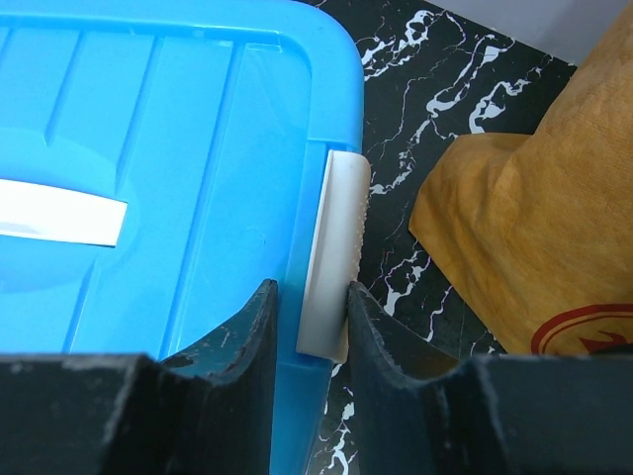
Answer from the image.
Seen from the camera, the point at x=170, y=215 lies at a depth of 17 centimetres.
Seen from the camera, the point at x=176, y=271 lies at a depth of 17 centimetres.
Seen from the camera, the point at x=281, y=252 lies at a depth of 16 centimetres.
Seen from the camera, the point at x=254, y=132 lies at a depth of 17 centimetres.
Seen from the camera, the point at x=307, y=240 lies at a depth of 15 centimetres.
